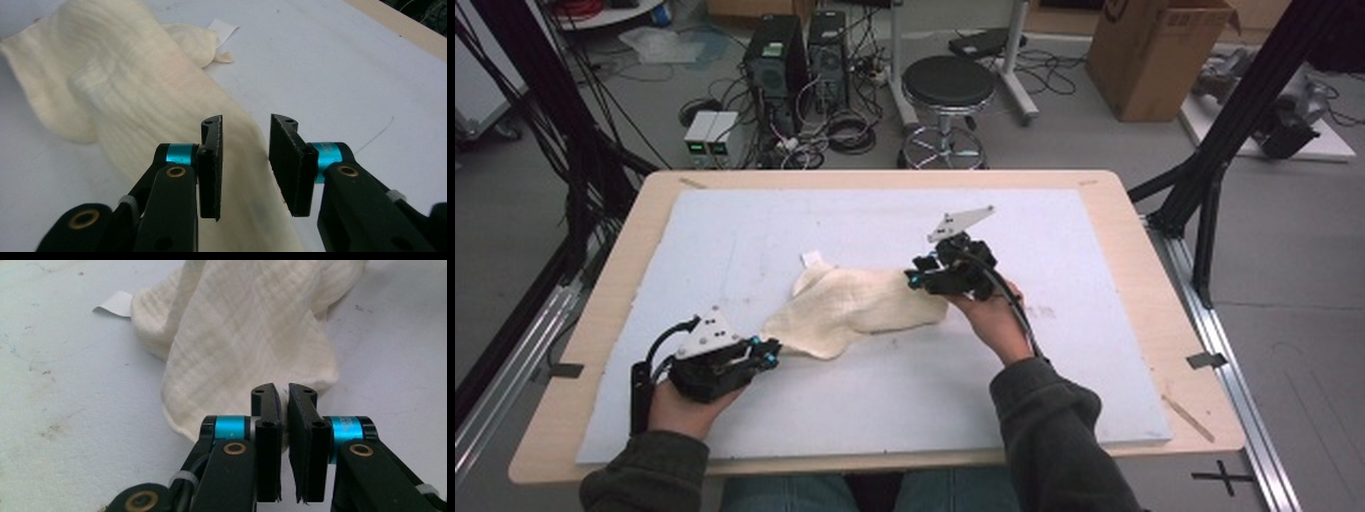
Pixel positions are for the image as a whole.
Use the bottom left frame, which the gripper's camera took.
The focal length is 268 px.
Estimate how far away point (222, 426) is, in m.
0.08
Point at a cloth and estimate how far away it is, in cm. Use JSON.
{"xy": [253, 326], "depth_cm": 16.5}
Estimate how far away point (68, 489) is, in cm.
14.4
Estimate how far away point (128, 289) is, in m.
0.26
